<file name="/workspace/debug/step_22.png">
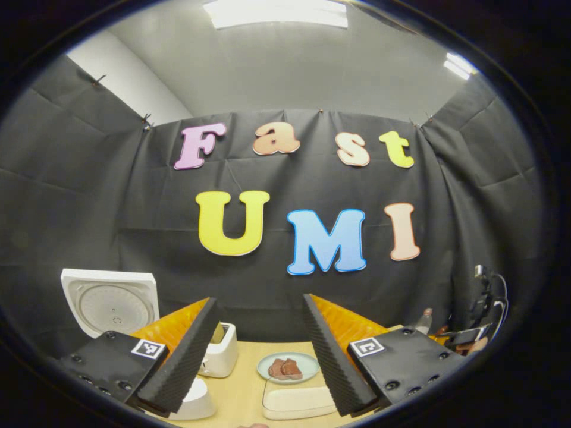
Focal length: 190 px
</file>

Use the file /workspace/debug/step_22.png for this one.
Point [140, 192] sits 85.9 cm from the camera.
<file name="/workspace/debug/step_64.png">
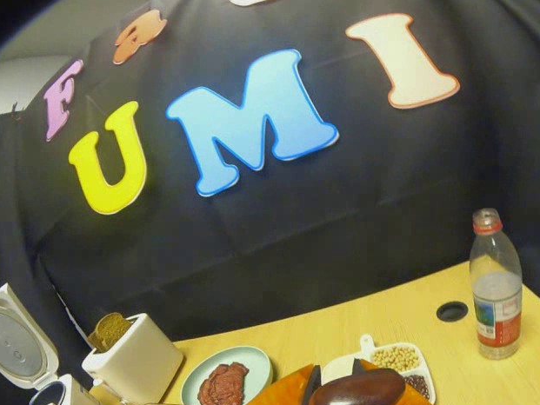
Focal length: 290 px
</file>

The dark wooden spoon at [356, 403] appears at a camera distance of 6.6 cm.
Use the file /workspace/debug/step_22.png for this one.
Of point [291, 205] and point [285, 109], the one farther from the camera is point [285, 109].
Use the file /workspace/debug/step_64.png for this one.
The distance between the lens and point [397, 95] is 51.6 cm.
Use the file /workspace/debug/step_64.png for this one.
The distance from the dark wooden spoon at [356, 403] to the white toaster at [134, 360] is 58.1 cm.
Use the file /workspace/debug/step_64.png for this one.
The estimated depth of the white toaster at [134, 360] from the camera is 45.2 cm.
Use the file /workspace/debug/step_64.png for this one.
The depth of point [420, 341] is 33.3 cm.
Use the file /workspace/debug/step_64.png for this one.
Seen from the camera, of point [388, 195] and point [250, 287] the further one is point [250, 287].
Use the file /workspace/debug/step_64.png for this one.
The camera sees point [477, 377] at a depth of 20.8 cm.
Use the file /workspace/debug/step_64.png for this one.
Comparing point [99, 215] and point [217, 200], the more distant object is point [99, 215].
